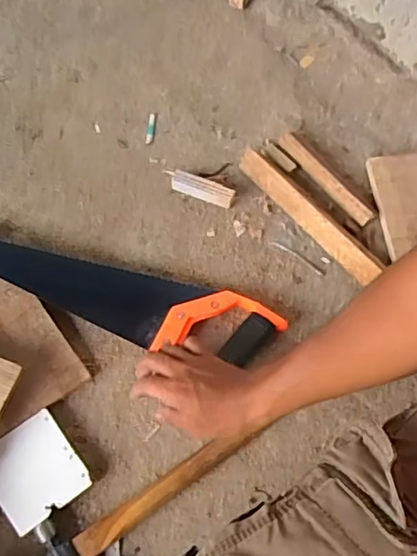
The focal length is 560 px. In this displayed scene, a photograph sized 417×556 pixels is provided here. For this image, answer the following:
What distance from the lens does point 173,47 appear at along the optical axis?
881mm

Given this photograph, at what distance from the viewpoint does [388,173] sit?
782 millimetres

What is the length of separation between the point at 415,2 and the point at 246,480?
0.643 m

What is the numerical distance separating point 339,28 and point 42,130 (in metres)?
0.463

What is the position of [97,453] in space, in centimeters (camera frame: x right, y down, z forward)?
(-12.7, 20.1, 62.3)

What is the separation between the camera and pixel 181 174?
75.5 cm

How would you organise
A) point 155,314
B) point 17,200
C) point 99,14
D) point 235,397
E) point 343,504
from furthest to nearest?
point 99,14 > point 17,200 > point 155,314 > point 235,397 > point 343,504

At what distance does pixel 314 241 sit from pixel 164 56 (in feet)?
1.215

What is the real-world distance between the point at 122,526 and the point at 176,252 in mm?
341

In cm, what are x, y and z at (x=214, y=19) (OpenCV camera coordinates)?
(0.6, -39.7, 91.1)

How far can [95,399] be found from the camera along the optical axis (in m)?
0.648

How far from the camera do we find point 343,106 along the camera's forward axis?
2.803 feet

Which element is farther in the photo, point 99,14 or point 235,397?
point 99,14

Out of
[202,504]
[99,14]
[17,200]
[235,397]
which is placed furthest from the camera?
[99,14]

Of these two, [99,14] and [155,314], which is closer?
[155,314]

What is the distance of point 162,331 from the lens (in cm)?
66.6

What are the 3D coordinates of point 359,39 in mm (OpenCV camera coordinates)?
(220, -348, 878)

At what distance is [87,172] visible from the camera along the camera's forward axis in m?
0.771

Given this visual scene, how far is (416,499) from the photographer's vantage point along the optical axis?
318mm

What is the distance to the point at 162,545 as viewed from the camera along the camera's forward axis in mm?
590

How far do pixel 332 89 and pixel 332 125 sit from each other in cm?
6.1

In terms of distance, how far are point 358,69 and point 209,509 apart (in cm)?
65.7
